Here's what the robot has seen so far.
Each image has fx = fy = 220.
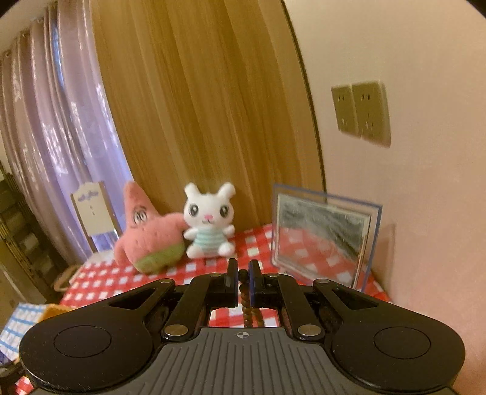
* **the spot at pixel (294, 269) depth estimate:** 42.7 cm
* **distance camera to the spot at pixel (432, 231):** 20.0 cm
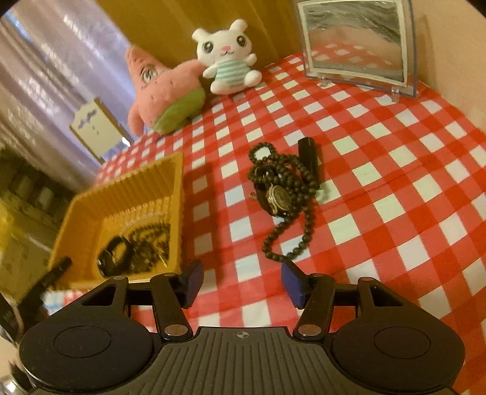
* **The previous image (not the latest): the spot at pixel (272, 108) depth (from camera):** 52.0 cm
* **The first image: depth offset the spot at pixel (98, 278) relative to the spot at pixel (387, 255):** 27.5 cm
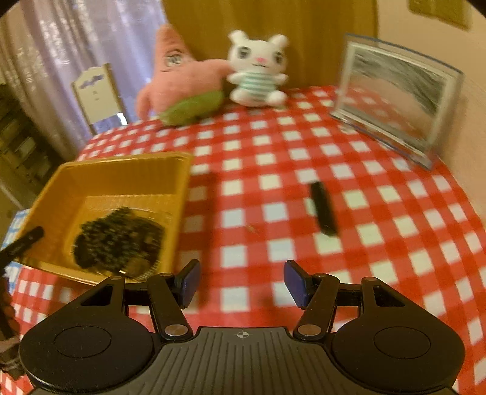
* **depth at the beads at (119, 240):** 25.9 cm
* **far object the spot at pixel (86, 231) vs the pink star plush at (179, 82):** the pink star plush at (179, 82)
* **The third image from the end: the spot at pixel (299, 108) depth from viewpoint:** 52.0 cm
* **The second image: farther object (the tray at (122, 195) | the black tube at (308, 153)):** the tray
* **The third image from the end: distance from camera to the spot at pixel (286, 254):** 43.5 cm
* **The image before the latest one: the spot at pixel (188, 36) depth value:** 42.1 cm
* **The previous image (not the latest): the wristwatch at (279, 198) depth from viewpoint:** 24.2 cm
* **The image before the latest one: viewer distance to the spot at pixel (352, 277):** 18.5 cm
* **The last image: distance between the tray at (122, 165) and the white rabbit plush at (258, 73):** 32.0 cm
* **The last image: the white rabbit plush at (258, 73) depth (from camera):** 40.8 cm
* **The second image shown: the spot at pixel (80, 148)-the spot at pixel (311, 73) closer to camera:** the spot at pixel (311, 73)
